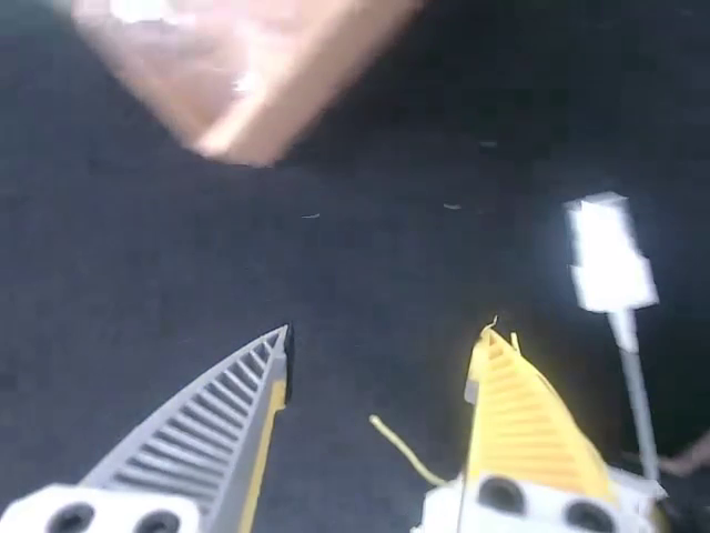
point (93, 304) ↔ point (686, 76) distance (m) ... 0.27
point (69, 295) vs point (686, 76) nearer ... point (686, 76)
estimated 3D distance, point (624, 49) to point (302, 207) (m) ... 0.14
sensor-to-point (636, 122) distance (m) ... 0.19
distance point (69, 295) to point (199, 124) (m) ... 0.11
